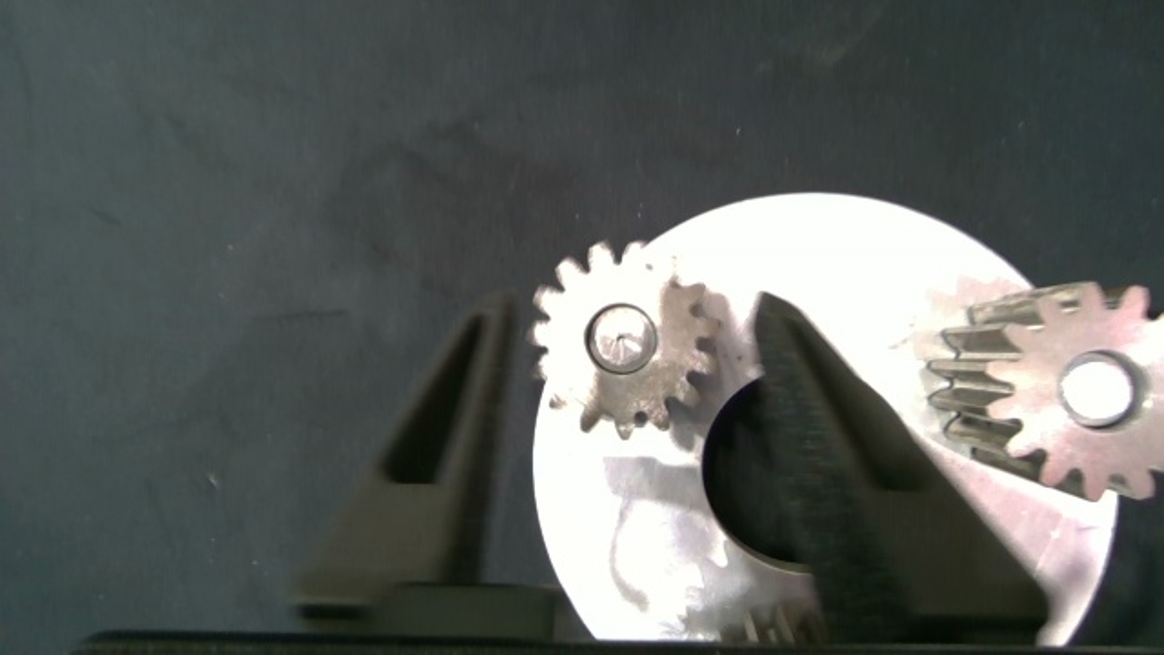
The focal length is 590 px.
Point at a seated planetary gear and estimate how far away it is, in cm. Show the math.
Location: (624, 341)
Edges: (556, 289), (696, 400)
Apparent size = √((696 − 556)² + (400 − 289)²) = 179 px
True size ≈ 3.6 cm
Distance from the camera = focal length × true size ÷ apparent size = 590 × 3.6 ÷ 179 = 11.9 cm
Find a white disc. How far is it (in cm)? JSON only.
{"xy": [837, 273], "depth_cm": 14.3}
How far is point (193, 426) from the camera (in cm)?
17.2
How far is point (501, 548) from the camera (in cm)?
15.8
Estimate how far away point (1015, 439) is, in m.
0.110
